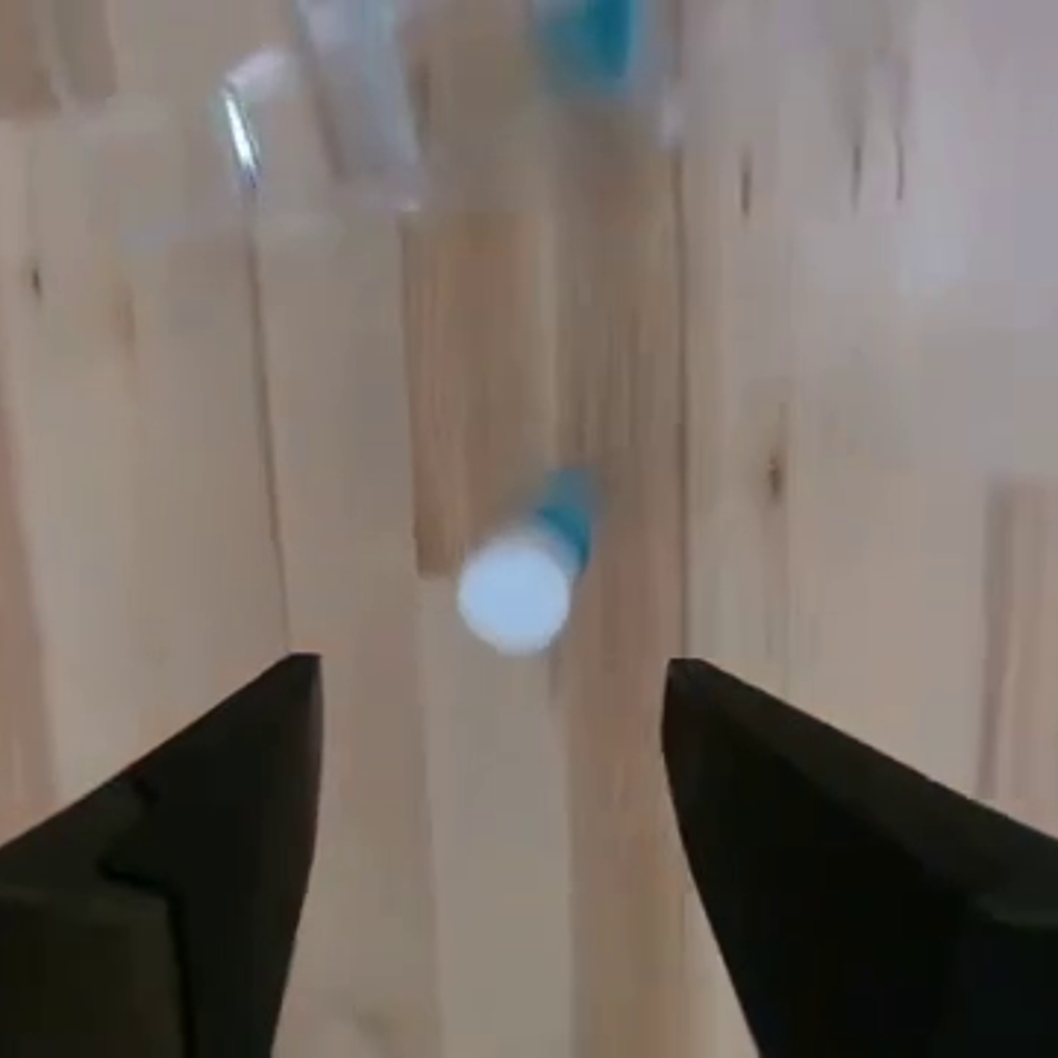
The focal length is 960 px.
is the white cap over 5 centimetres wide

no

